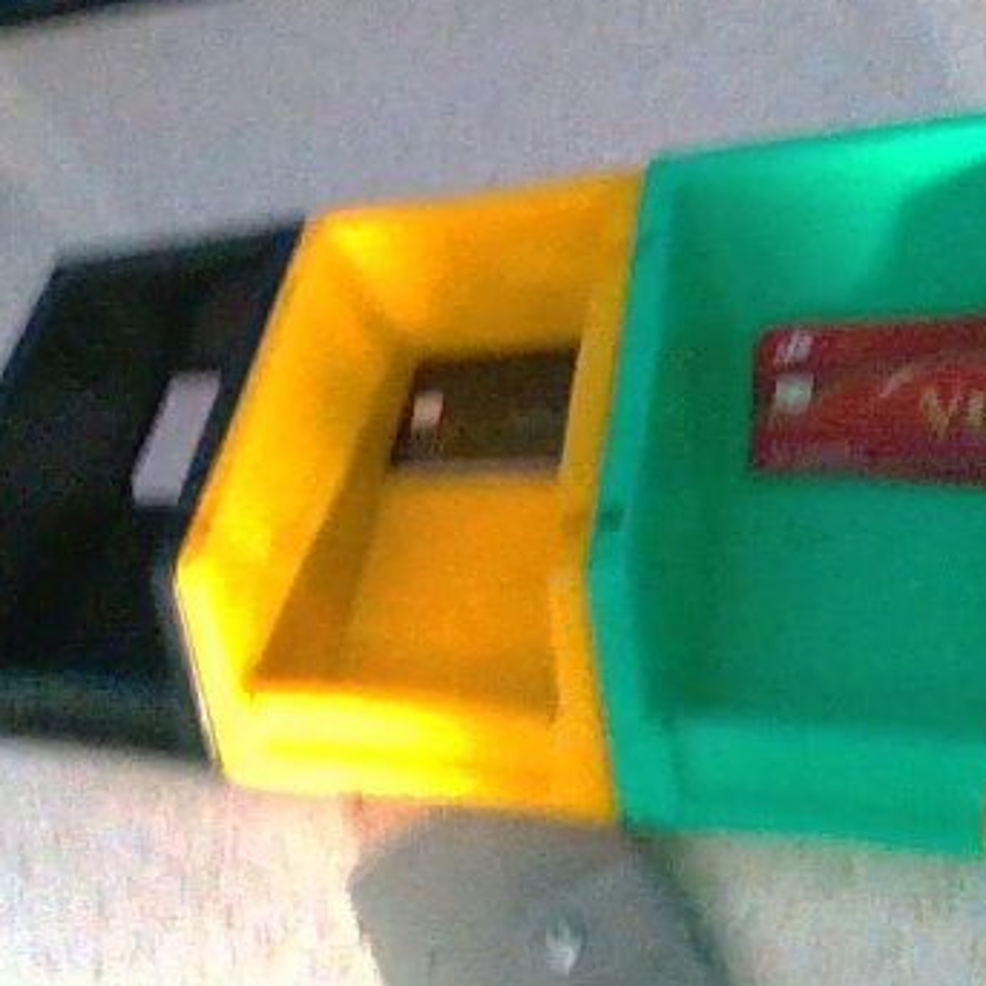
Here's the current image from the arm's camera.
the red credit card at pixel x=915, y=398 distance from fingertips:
28 cm
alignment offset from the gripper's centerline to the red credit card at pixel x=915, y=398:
right: 15 cm; down: 9 cm
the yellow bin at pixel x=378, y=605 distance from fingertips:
28 cm
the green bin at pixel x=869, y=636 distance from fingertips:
24 cm
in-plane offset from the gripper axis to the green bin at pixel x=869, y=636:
right: 12 cm; down: 13 cm
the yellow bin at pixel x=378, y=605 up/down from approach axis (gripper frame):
down: 17 cm
